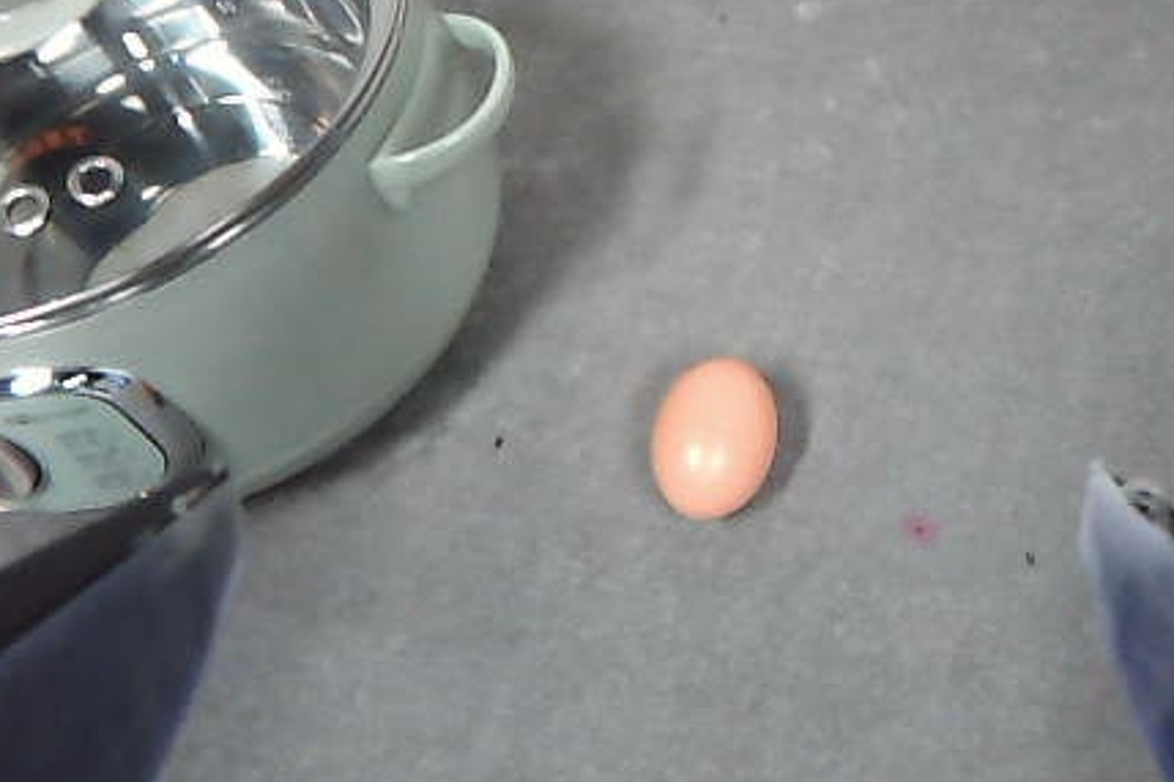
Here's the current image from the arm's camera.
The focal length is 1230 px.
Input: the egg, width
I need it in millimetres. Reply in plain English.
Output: That'd be about 43 millimetres.
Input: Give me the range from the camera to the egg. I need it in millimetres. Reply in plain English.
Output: Maybe 410 millimetres.
